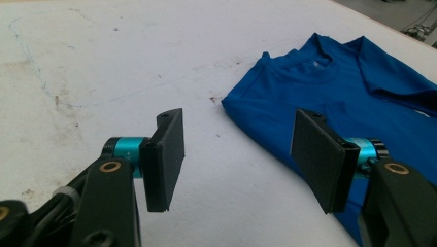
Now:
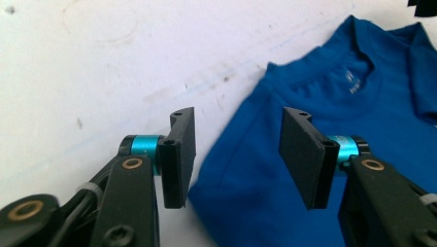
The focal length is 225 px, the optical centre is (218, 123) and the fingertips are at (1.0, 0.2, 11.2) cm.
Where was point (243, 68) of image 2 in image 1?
[248, 59]
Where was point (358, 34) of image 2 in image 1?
[321, 43]
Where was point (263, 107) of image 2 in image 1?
[261, 73]
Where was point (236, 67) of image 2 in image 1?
[243, 58]
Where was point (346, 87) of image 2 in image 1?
[314, 69]
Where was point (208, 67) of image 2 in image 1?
[227, 57]
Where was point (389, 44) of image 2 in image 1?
[343, 51]
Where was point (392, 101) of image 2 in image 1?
[347, 79]
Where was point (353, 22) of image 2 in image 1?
[316, 37]
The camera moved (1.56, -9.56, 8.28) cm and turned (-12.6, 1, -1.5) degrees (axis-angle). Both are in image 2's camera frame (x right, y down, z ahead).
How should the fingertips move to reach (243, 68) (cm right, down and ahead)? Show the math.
Match in image 1: (248, 59)
Lens distortion: small
With the camera's turn undone = (248, 59) rotated by (12.6, -1, 1.5) degrees = (249, 2)
Parallax in y = 2 - 68 = -66 px
Pixels from centre = 2 - 123 = -121 px
Depth = (focal length * move down - pixels from centre * move ahead) / parallax = (225 * (-9.56) - (-121) * 8.28) / (-66) = (-2151 - (-1001.88)) / (-66) = -1149.12 / (-66) = 17.4 cm
Right of the camera = (x - centre x) * depth / focal length = (243 - 218) * 17.4 / 225 = 1.9 cm
Down from the camera = (y - centre y) * depth / focal length = (68 - 123) * 17.4 / 225 = -4.3 cm
Offset = (right, down, depth) - fingertips = (1.9, -4.3, 17.4) - (1.0, 0.2, 11.2) = (0.9, -4.5, 6.2) cm
Would the fingertips close on that exact spot? no
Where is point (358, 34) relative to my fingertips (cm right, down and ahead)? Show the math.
Match in image 1: (321, 43)
Lens distortion: small
With the camera's turn undone = (321, 43) rotated by (12.6, -1, 1.5) degrees = (330, -14)
Parallax in y = -14 - 34 = -48 px
Pixels from centre = -14 - 123 = -137 px
Depth = (focal length * move down - pixels from centre * move ahead) / parallax = (225 * (-9.56) - (-137) * 8.28) / (-48) = (-2151 - (-1134.36)) / (-48) = -1016.64 / (-48) = 21.2 cm
Right of the camera ~ 13.3 cm
Down from the camera ~ -8.5 cm
Offset = (right, down, depth) - fingertips = (13.3, -8.5, 21.2) - (1.0, 0.2, 11.2) = (12.3, -8.7, 10.0) cm
Would the fingertips close on that exact spot? no
